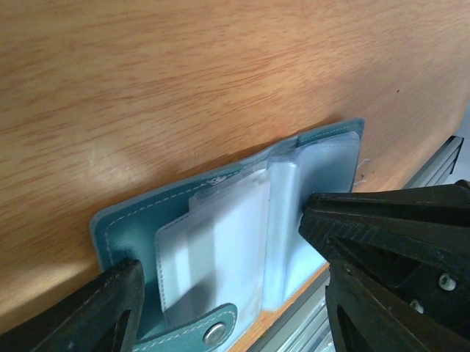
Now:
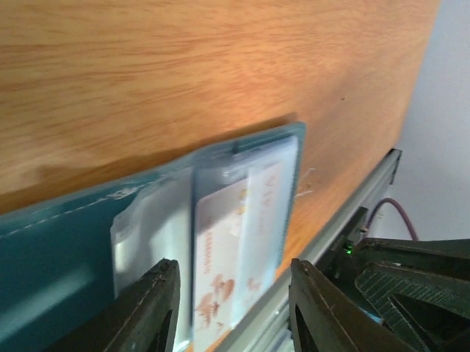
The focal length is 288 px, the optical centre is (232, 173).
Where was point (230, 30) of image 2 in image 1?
[298, 44]
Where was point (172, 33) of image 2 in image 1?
[255, 54]
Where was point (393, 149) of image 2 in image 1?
[453, 137]
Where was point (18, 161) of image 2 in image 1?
[156, 159]
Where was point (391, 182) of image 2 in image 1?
[451, 172]
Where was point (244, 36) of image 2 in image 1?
[309, 47]
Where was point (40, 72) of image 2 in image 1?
[171, 96]
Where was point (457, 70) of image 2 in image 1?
out of view
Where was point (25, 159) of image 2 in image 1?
[159, 158]
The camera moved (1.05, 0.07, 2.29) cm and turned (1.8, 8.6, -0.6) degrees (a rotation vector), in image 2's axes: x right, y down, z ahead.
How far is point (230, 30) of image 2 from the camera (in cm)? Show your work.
In image 1: (298, 44)
Lens distortion: small
With the camera's turn undone = (298, 44) rotated by (-1.8, -8.6, 0.6) degrees = (254, 58)
Shift in y = 58 − 30 = 28 px
Pixels from centre = 58 − 173 = -115 px
Depth = (focal length × move down − pixels from centre × move ahead) / shift = (288 × 0.07 − (-115) × 2.29) / 28 = (20.16 − (-263.35)) / 28 = 283.51 / 28 = 10.1 cm
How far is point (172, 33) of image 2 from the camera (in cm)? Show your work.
In image 1: (255, 54)
Lens distortion: small
With the camera's turn undone = (255, 54) rotated by (-1.8, -8.6, 0.6) degrees = (213, 65)
Shift in x = 213 − 172 = 41 px
Pixels from centre = 213 − 232 = -19 px
Depth = (focal length × move right − pixels from centre × move ahead) / shift = (288 × 1.05 − (-19) × 2.29) / 41 = (302.4 − (-43.51)) / 41 = 345.91 / 41 = 8.4 cm
